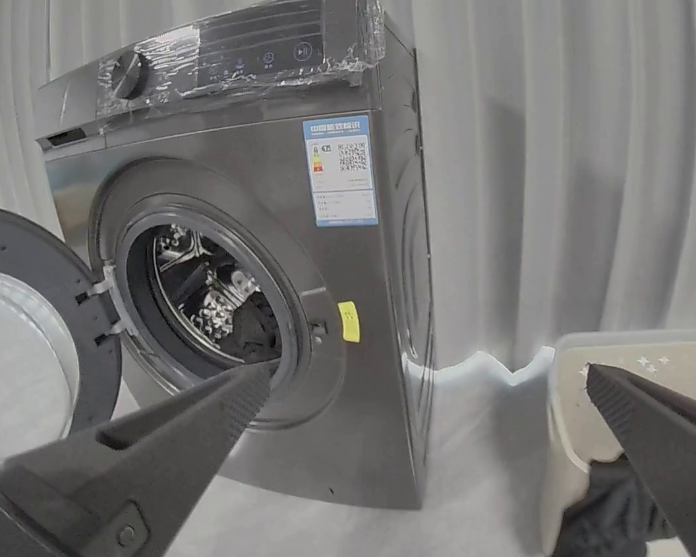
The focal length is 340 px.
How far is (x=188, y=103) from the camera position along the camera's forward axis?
34.3 cm

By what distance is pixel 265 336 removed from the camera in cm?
68.8

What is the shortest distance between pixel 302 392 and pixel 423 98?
59.0 cm

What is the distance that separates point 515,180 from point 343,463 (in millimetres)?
653

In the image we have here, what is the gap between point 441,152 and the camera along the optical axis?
68.1 cm

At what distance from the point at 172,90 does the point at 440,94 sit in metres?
0.521

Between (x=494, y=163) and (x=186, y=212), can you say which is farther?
(x=494, y=163)

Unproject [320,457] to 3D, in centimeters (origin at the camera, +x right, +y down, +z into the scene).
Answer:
(-5.6, 31.5, 59.4)

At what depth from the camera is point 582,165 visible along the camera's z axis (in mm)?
616

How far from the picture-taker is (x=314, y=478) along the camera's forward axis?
642 millimetres

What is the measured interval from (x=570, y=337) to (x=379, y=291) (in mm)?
346

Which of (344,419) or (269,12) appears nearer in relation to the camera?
(269,12)

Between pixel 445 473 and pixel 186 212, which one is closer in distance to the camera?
pixel 186 212

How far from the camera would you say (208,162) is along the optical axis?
377 millimetres

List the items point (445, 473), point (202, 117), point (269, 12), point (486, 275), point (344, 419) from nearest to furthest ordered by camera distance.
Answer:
point (269, 12)
point (202, 117)
point (344, 419)
point (445, 473)
point (486, 275)

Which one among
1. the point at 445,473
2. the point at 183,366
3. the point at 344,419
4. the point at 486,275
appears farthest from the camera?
the point at 486,275

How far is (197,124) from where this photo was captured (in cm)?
35.5

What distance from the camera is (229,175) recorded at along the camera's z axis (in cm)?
37.7

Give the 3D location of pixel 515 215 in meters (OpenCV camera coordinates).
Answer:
(0.374, -0.133, 0.694)

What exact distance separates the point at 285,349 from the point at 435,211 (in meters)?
0.455

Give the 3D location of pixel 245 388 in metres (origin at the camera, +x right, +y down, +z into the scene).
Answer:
(-0.031, 0.034, 0.105)

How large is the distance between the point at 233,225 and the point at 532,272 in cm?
67.6

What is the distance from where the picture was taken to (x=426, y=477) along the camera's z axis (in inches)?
26.77
